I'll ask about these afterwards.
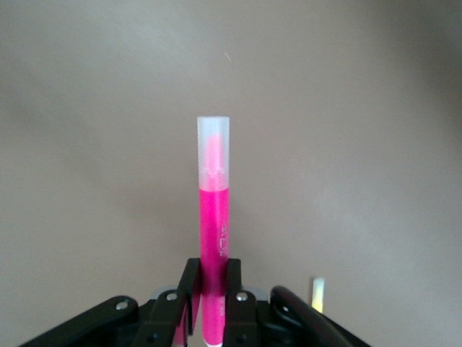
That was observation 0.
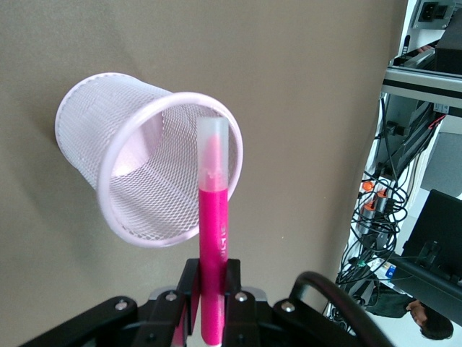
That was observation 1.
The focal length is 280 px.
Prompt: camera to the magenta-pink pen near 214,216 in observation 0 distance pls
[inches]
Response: Around 5.5 in

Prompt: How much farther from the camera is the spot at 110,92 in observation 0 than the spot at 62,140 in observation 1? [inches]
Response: 6.0 in

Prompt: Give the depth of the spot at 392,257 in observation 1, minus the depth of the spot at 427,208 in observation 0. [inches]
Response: 25.1 in

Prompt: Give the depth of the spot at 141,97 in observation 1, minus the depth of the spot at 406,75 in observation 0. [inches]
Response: -9.7 in

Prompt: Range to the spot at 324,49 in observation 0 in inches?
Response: Around 14.2 in

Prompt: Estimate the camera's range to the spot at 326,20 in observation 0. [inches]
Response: Around 14.0 in

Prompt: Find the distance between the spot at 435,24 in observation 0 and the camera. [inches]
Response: Around 14.8 in

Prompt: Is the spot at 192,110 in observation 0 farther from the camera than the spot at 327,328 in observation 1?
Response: Yes

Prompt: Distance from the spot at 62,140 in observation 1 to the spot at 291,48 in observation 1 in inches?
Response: Around 10.0 in

